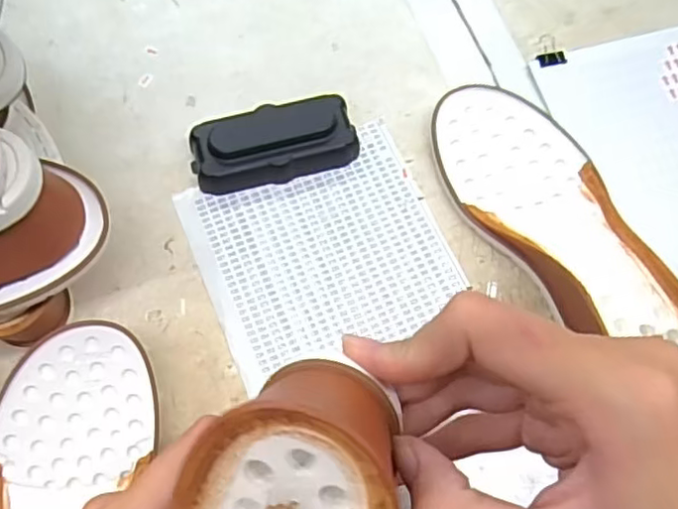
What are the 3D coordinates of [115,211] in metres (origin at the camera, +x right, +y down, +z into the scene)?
(-0.149, -0.028, 0.411)

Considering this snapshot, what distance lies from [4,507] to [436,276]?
0.923ft

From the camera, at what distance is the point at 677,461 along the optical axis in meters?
0.158

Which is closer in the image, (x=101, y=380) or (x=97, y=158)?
(x=101, y=380)

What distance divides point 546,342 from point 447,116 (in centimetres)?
29.4

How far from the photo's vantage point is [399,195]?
0.429 metres

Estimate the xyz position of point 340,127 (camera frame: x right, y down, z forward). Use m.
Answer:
(0.000, -0.084, 0.424)

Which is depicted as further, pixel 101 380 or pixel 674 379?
pixel 101 380

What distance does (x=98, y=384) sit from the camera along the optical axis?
1.098ft

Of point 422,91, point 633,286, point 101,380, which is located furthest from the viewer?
point 422,91

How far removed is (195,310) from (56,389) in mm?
97

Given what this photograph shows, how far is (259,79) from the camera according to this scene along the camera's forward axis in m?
0.456

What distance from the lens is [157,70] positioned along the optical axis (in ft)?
1.490

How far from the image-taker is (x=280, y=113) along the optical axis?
42.4cm

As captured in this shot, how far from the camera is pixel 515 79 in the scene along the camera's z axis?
1.543 feet

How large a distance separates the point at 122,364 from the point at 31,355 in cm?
4.7

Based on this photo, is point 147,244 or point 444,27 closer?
point 147,244

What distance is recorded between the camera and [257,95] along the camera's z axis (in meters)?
0.450

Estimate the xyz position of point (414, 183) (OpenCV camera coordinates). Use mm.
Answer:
(50, -48, 432)

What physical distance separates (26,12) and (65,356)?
11.23 inches

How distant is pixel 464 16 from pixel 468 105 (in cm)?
9.0

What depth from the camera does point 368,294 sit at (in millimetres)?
403

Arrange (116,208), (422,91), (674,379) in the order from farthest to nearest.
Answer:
(422,91) → (116,208) → (674,379)
